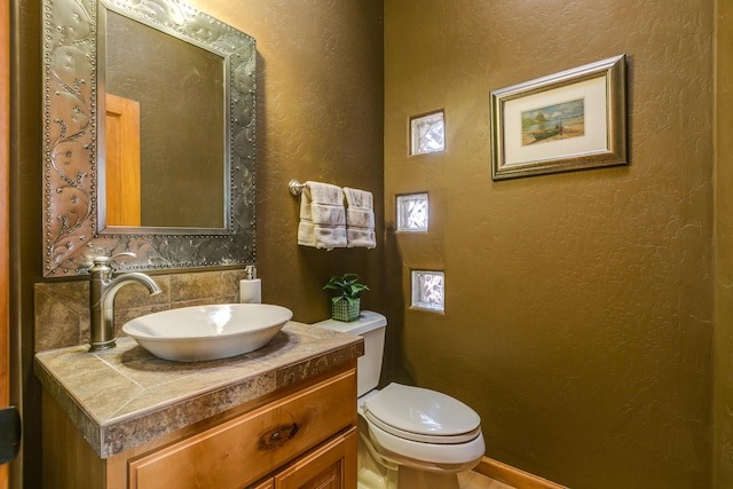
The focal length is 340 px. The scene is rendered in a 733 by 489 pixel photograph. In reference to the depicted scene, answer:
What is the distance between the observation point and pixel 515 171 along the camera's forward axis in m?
1.54

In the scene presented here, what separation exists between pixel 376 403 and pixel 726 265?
1.31 metres

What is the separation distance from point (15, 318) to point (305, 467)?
0.69m

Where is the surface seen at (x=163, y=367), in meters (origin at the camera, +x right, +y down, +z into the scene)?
(-0.46, 0.28, 0.76)

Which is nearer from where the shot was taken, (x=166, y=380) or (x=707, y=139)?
(x=166, y=380)

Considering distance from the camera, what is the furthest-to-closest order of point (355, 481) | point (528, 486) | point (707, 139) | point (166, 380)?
point (528, 486)
point (707, 139)
point (355, 481)
point (166, 380)

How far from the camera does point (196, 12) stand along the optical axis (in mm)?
1183

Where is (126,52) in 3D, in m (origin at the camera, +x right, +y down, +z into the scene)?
(-0.74, -0.59, 1.03)

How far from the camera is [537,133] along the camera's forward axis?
1.51 m

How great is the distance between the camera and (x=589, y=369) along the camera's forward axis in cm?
139

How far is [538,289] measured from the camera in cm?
150

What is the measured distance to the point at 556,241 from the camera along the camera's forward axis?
146 centimetres

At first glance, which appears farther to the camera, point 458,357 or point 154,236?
point 458,357

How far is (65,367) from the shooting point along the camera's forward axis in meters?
0.78

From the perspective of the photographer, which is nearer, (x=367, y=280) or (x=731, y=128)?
(x=731, y=128)

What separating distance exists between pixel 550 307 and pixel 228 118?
1.54 metres

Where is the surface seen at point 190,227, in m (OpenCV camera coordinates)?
(-0.61, -0.06, 1.17)

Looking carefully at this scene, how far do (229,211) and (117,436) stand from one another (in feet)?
2.81

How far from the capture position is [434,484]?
1266mm

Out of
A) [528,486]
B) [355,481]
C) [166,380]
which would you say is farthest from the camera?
[528,486]

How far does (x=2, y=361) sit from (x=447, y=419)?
1274 millimetres

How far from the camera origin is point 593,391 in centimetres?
138

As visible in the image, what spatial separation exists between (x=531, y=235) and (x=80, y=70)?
1703 millimetres
